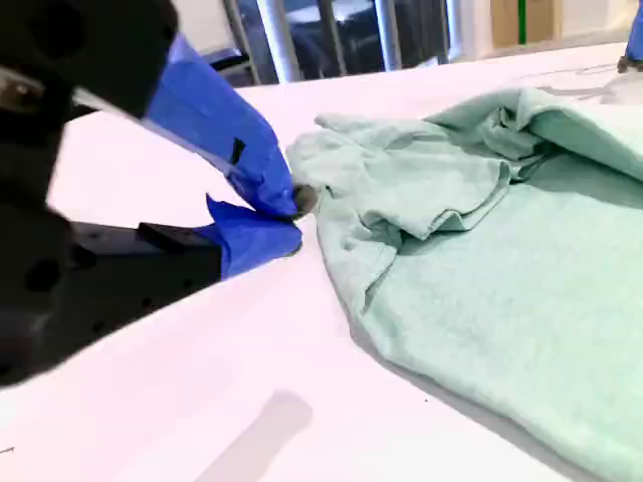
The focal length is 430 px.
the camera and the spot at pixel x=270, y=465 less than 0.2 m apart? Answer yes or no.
Yes.
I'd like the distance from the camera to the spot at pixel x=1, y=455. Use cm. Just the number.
15.0
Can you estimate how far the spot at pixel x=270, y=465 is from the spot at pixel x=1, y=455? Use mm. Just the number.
98
